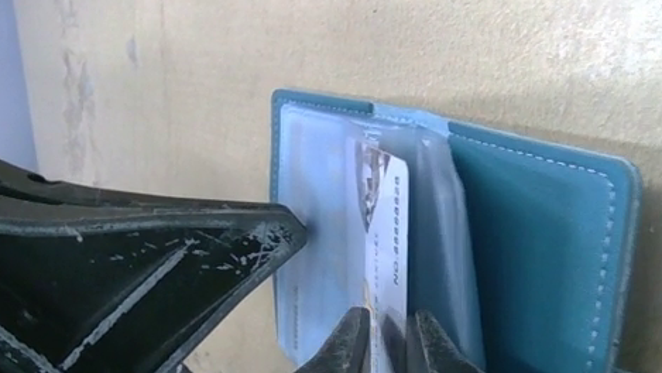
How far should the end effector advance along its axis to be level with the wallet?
0.6 cm
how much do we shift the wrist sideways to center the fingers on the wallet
3.4 cm to the right
